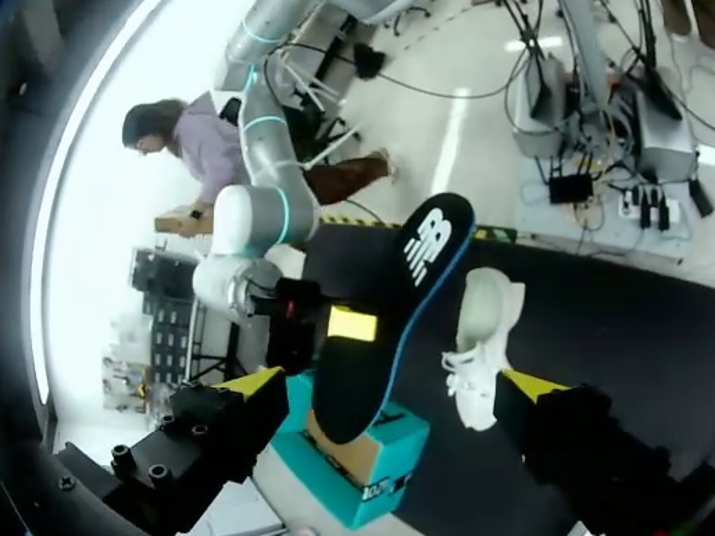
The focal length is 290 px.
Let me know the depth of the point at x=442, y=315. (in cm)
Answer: about 58.7 cm
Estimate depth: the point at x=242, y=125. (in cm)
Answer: about 50.4 cm
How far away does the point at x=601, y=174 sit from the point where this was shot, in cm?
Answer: about 80.8 cm
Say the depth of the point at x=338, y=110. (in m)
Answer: about 2.636 m
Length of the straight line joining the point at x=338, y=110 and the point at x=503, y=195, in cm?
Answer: about 204.9 cm
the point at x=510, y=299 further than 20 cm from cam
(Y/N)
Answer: Y
